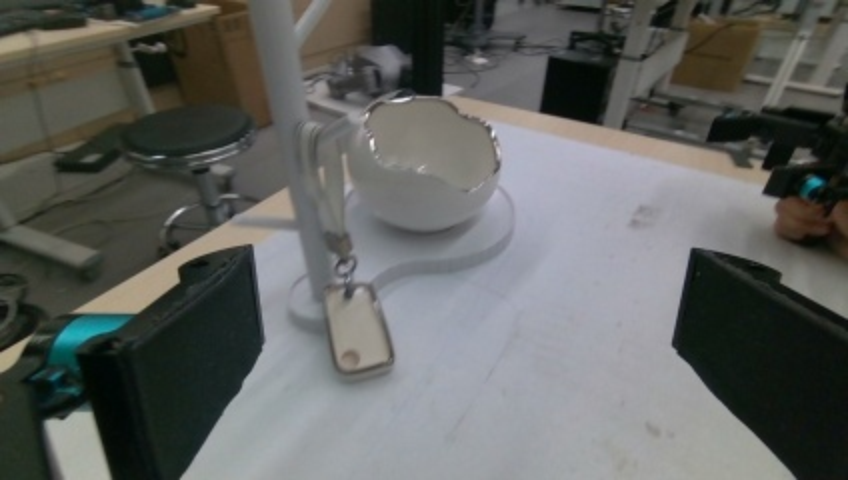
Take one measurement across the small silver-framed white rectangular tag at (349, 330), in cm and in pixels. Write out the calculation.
True size ≈ 4.0 cm
Edges: (328, 334), (385, 325)
Size in pixels = √((385 − 328)² + (334 − 325)²) = 58 px
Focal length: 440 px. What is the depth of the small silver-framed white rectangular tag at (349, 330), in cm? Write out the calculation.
Distance = focal length × true size / size in pixels = 440 × 4.0 / 58 = 30.3 cm
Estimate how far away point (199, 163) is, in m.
1.021
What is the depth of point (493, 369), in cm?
29.2
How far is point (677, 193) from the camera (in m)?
0.475
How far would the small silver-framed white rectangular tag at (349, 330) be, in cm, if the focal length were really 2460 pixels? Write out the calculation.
Distance = focal length × true size / size in pixels = 2460 × 4.0 / 58 = 169.7 cm
